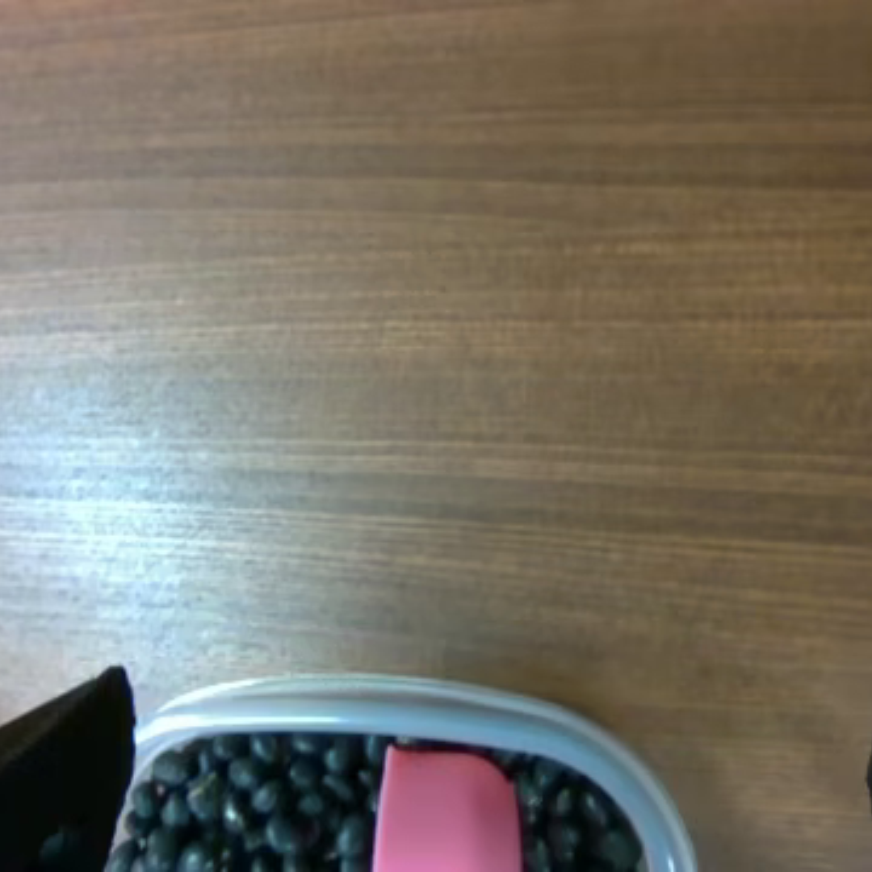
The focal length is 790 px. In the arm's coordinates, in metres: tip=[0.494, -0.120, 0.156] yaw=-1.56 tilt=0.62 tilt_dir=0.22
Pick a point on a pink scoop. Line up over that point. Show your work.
Pink scoop: at (444, 798)
Where the gripper would land: (591, 631)
Offset right in the image ≈ -0.034 m
Offset up in the image ≈ -0.039 m
Image right, in the arm's axes = (cos(yaw), sin(yaw)) = (cos(-1.56), sin(-1.56)) = (0.011, -1.000)
Image up, in the arm's axes = (-sin(yaw), cos(yaw)) = (1.000, 0.011)
Move = offset right * image right + offset up * image up = -0.034 * (0.011, -1.000) + (-0.039) * (1.000, 0.011) = (-0.039, 0.034) m
Target = tip + move = (0.494, -0.120) + (-0.039, 0.034) = (0.455, -0.086) m
Length of the move = sqrt((-0.039)^2 + 0.034^2) = 0.052 m
Lined up to begin with (within 0.02 m)? 0.052 >= 0.02, so no
